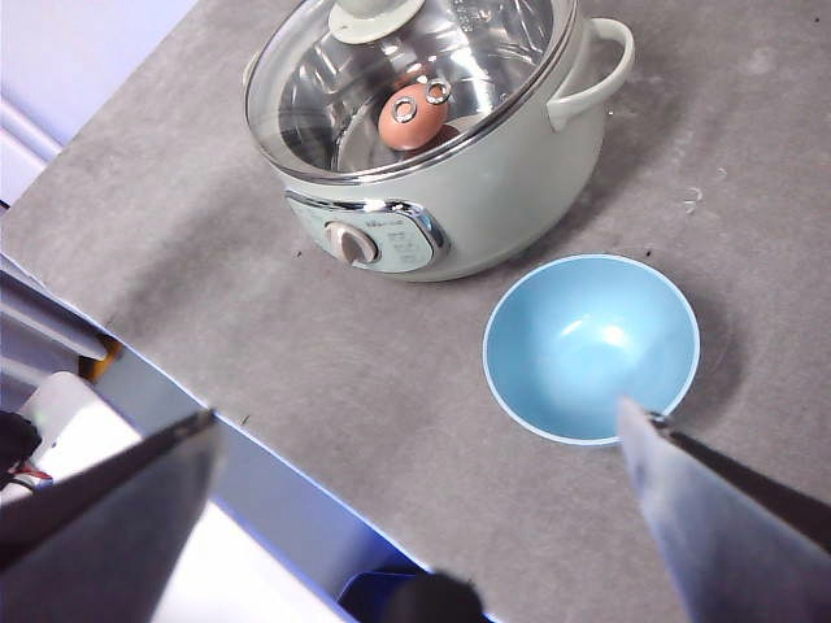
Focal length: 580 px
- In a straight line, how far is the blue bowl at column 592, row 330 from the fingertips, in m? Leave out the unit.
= 0.274
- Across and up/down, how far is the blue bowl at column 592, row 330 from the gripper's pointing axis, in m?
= 0.110 to the right / 0.079 down
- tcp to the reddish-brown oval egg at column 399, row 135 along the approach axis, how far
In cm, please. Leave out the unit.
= 35.0
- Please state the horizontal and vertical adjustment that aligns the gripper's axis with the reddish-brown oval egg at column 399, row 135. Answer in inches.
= 0.8 to the left / 1.4 up
